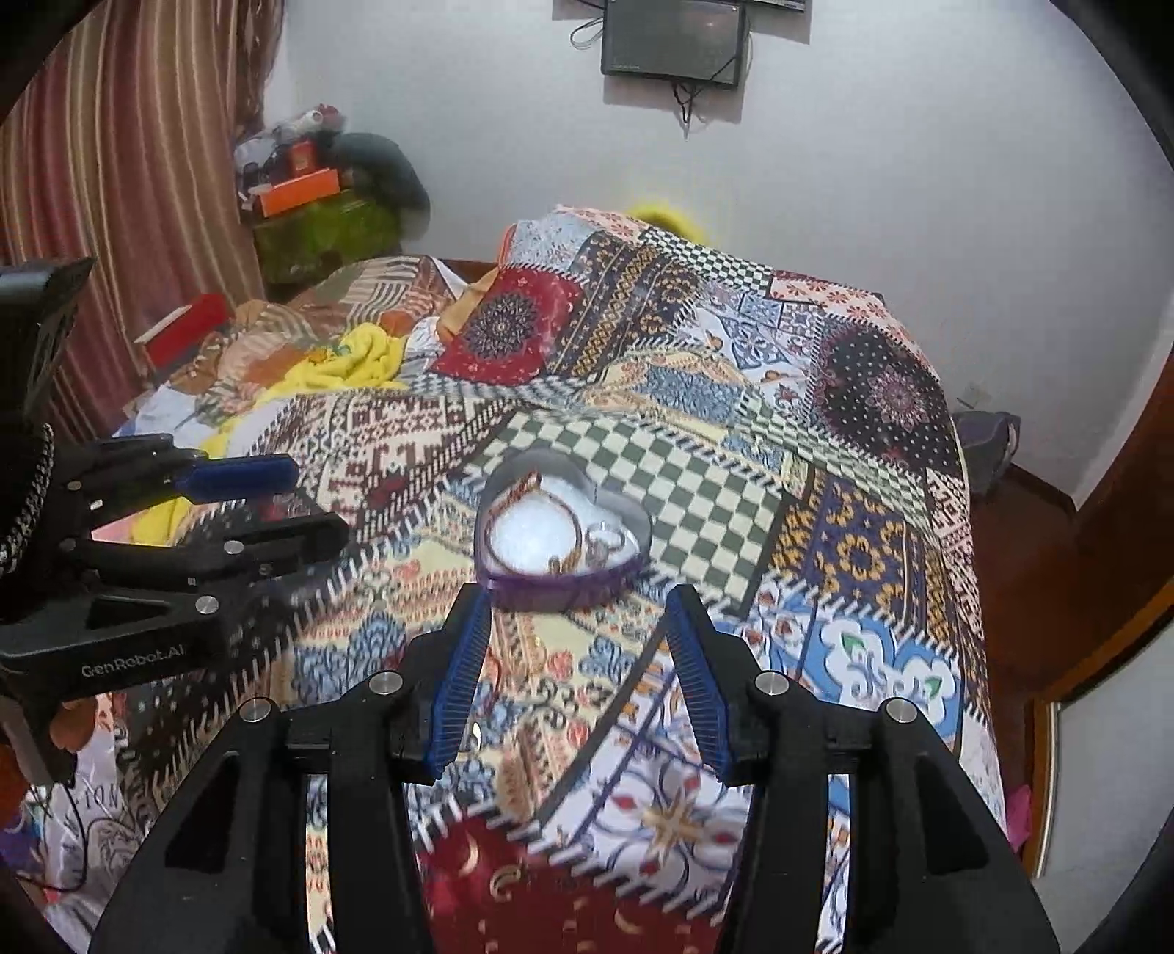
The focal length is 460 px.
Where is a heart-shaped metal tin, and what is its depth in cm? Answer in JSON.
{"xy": [519, 591], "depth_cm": 22.3}
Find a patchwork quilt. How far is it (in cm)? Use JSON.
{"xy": [536, 813], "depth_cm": 15.3}
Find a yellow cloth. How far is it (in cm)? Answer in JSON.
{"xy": [368, 356], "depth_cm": 60.0}
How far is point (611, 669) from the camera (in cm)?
21.5
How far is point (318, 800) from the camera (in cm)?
14.3
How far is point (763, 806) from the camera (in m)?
0.048
